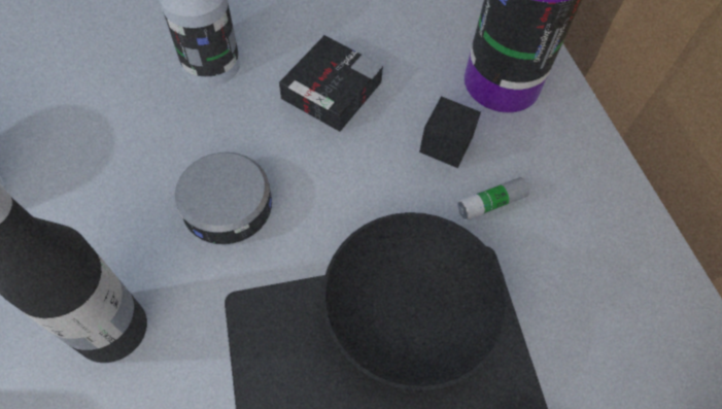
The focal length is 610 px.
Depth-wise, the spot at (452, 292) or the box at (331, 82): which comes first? the spot at (452, 292)
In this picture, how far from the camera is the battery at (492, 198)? about 0.582 m
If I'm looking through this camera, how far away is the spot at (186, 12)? about 0.575 m
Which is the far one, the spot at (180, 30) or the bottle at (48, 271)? the spot at (180, 30)
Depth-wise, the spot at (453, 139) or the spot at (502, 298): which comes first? the spot at (502, 298)
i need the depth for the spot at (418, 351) about 0.522 m
